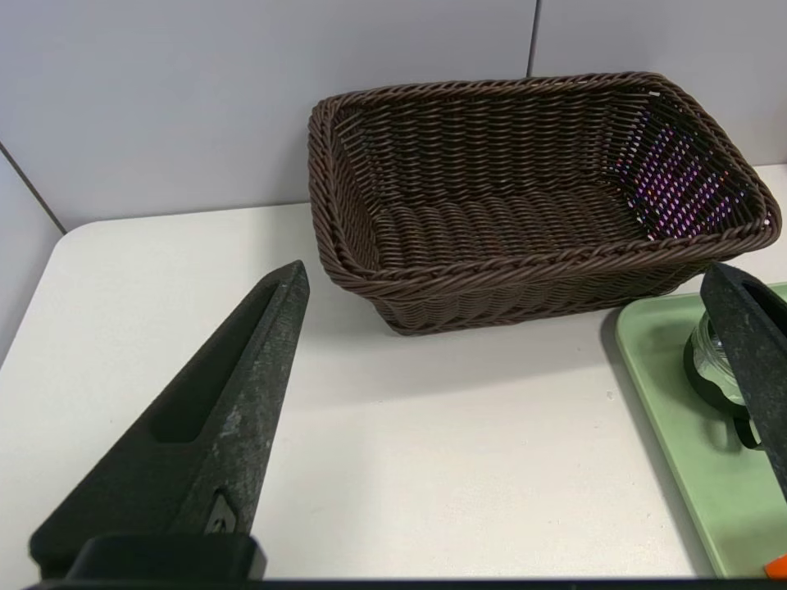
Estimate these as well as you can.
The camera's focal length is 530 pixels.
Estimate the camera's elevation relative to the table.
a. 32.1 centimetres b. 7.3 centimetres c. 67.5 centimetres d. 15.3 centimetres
a
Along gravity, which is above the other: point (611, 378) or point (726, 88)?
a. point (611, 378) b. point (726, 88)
b
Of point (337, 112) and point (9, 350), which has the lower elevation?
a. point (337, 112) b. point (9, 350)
b
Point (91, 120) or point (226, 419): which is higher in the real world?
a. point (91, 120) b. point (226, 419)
b
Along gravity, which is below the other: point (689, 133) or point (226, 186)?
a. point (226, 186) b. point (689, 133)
a
